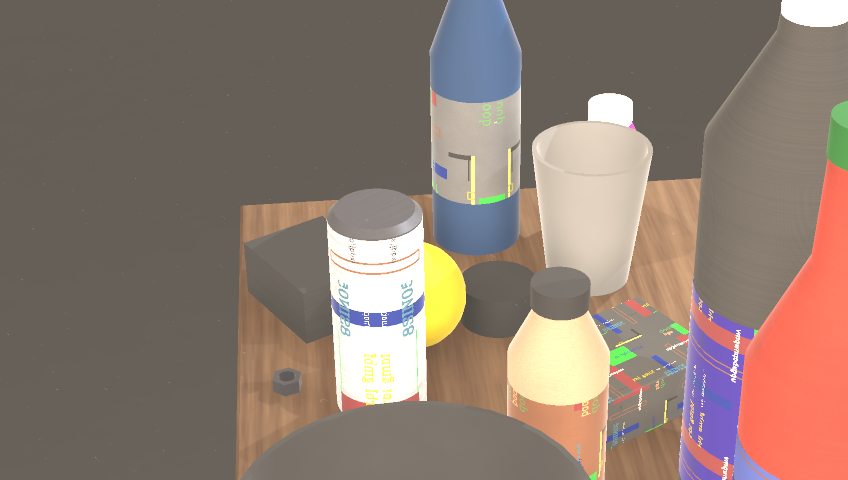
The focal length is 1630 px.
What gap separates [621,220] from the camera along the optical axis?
1032 mm

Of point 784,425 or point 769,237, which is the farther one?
point 769,237

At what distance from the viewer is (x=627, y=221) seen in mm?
1036

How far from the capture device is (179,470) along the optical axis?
7.328ft

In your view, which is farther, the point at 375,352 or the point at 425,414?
the point at 375,352

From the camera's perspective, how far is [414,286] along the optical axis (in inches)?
35.63

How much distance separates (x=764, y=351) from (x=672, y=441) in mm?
278

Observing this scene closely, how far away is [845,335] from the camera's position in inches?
25.04

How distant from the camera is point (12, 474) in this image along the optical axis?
87.92 inches

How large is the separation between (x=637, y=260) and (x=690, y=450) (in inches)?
11.67

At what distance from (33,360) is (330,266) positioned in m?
1.66

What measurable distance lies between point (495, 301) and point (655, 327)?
103 mm

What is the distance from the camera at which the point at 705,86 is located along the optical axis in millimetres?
3239

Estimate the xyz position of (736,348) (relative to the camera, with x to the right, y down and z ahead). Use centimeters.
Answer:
(14.6, 5.1, 76.3)

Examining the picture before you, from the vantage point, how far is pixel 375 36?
3.48m

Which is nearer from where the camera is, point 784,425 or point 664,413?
point 784,425

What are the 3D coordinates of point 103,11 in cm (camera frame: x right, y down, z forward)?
(-71.3, -50.8, 362.8)
